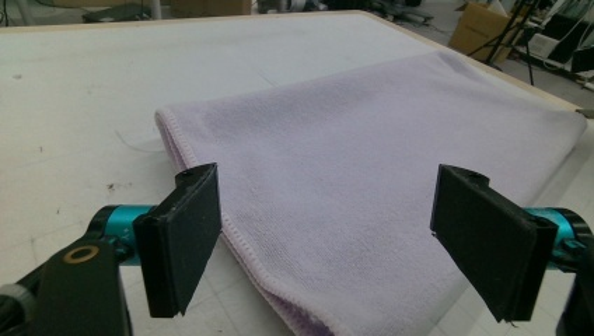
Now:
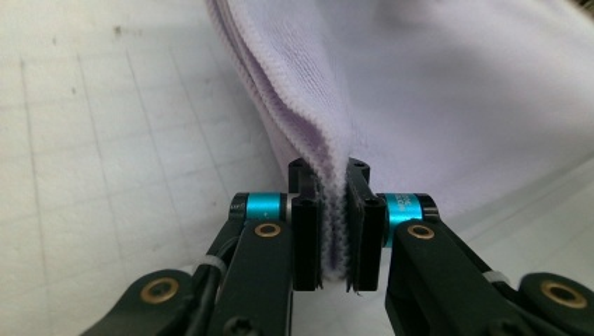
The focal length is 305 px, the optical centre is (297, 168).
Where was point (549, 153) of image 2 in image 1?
hidden
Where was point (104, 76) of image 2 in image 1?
hidden
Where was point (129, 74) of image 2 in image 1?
hidden
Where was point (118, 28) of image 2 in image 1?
[111, 186]
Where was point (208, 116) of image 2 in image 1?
hidden
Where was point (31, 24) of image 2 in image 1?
[37, 202]
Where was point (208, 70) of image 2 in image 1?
hidden
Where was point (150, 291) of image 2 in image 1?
on the gripper
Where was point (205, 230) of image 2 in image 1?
out of view
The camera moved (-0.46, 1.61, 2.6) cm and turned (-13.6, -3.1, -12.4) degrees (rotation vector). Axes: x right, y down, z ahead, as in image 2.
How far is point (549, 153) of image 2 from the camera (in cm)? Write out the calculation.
In image 1: hidden, so can't triangulate
Depth by eye ≈ 18.6 cm
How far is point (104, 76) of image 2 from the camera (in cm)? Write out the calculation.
In image 1: hidden, so can't triangulate
Depth by eye ≈ 13.4 cm
